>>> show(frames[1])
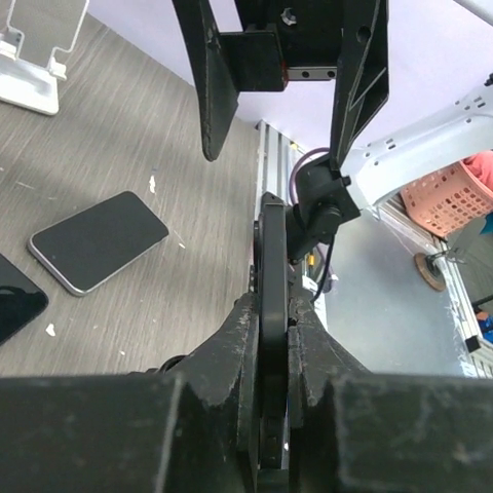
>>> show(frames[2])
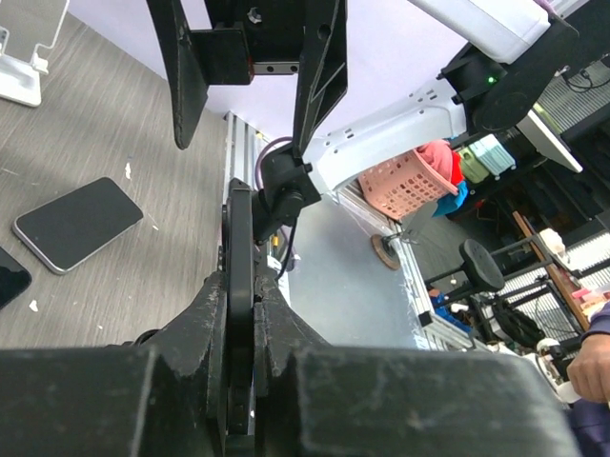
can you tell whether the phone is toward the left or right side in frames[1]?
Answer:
left
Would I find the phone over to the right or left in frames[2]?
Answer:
left
